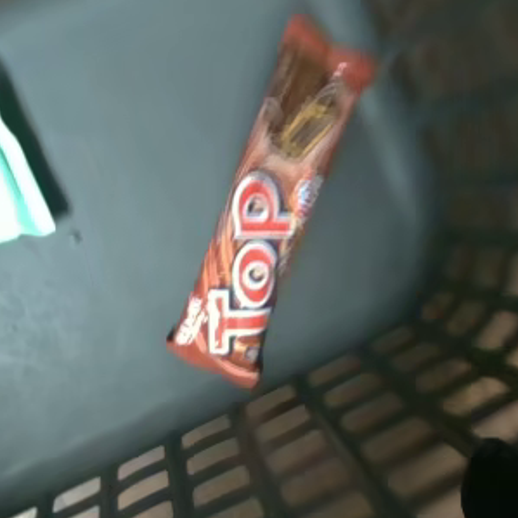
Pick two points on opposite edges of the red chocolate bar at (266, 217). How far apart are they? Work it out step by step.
Physical size ≈ 17.4 cm
Opposite edges: (209, 368), (332, 46)
Size in pixels = √((332 - 209)² + (368 - 46)²) = 345 px
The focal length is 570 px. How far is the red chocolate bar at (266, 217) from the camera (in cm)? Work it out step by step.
Depth = focal length × physical size / size in pixels = 570 × 17.4 / 345 = 28.7 cm
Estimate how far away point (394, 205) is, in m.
0.30
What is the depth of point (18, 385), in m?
0.30
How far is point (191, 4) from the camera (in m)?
0.28
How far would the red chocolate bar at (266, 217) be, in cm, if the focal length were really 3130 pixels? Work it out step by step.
Depth = focal length × physical size / size in pixels = 3130 × 17.4 / 345 = 157.9 cm
